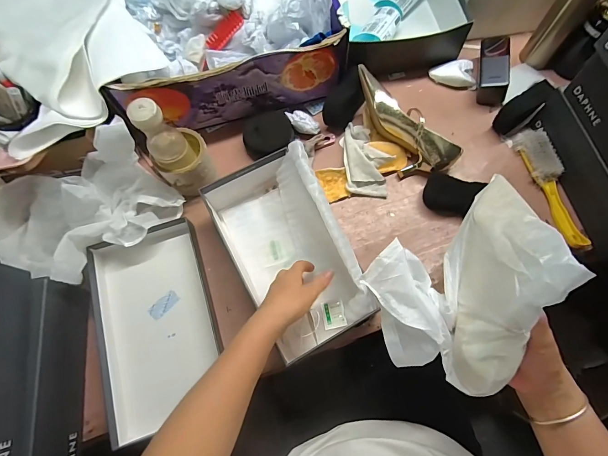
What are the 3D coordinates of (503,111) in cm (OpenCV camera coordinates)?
(37.4, -21.8, 60.0)

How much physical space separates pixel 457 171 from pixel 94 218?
642 mm

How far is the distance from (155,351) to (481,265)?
0.482 metres

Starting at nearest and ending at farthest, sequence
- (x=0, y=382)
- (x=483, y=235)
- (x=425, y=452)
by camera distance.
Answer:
(x=483, y=235) → (x=425, y=452) → (x=0, y=382)

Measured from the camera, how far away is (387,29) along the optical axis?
0.663 meters

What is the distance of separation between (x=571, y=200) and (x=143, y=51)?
0.789m

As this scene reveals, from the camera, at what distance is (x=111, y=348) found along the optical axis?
53.1cm

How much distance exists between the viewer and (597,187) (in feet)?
1.667

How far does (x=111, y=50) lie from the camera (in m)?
0.558

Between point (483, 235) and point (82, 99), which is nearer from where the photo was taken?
point (483, 235)

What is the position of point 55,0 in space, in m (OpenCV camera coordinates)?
(-0.409, -0.377, 0.591)

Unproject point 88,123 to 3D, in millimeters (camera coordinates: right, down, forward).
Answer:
(-322, -157, 530)

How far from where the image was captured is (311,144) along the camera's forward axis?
2.020ft

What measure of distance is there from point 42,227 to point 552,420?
744 millimetres

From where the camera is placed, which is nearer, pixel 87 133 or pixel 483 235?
pixel 483 235

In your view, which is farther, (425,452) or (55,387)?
(55,387)

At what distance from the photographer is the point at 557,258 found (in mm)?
236

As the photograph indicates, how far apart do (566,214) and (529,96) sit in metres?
0.223

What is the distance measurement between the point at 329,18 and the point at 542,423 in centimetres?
63.9

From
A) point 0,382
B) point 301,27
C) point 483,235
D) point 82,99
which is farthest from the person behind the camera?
point 301,27

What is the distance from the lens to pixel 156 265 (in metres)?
0.578

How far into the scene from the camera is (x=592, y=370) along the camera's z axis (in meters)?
0.966

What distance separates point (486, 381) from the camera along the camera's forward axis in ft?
0.939
